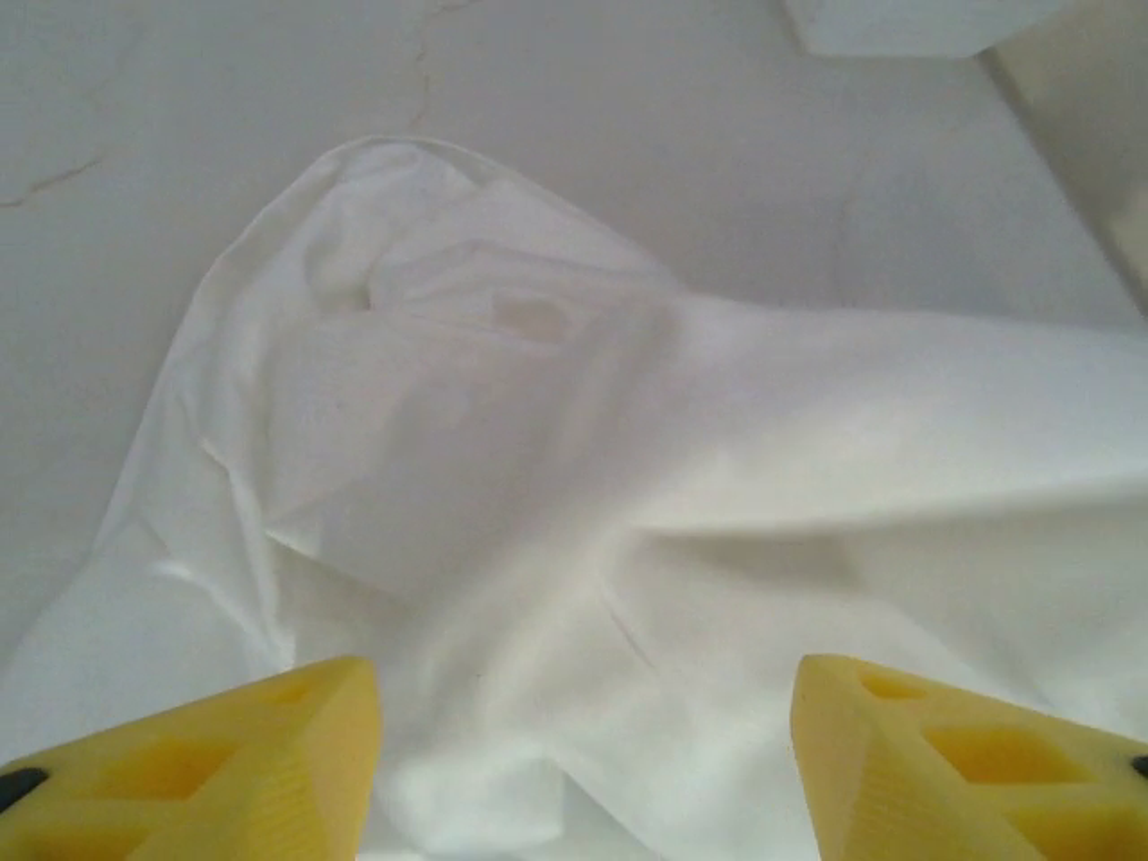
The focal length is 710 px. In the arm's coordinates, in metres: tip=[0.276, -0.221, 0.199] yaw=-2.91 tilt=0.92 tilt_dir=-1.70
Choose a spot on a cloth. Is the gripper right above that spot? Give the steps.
Cloth: at (345, 443)
Going straight down, the gripper lands at: (373, 708)
Gap right in the picture ≈ -0.020 m
Gap up in the picture ≈ 0.092 m
Picture right, in the arm's axes = (cos(yaw), sin(yaw)) = (cos(-2.91), sin(-2.91)) = (-0.973, -0.230)
Picture up, in the arm's axes = (-sin(yaw), cos(yaw)) = (0.230, -0.973)
Move = gap right * picture right + gap up * picture up = -0.020 * (-0.973, -0.230) + 0.092 * (0.230, -0.973) = (0.041, -0.085) m
New position = tip + move = (0.276, -0.221) + (0.041, -0.085) = (0.317, -0.306) m
Length of the move = sqrt(0.041^2 + (-0.085)^2) = 0.094 m
Lined up (within 0.02 m)? 0.094 >= 0.02, so no
